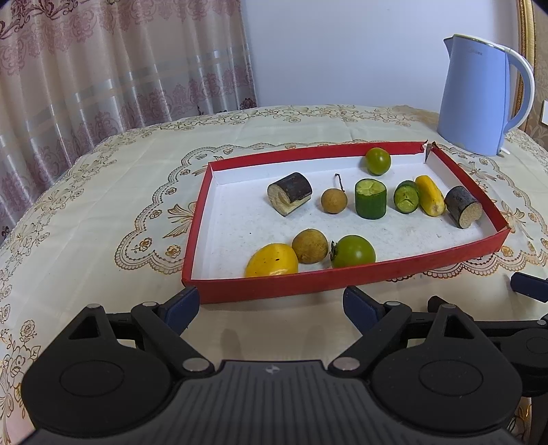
How long would a straight line from the yellow tomato at pixel 271,260 to the spot at pixel 98,205 be? Answer: Straight line: 32.6 cm.
How long would a straight line from the spot at pixel 430,310 to the spot at pixel 399,40 be? Answer: Straight line: 119.0 cm.
How long would a straight line from the spot at pixel 459,129 to the spot at pixel 232,71 be? Answer: Straight line: 113.3 cm.
How long would a straight line from the spot at pixel 433,87 to the spot at pixel 225,95 be? Answer: Straight line: 103.0 cm.
Find the distance between the yellow tomato at pixel 271,260 and the camera. Answer: Its depth is about 19.7 cm.
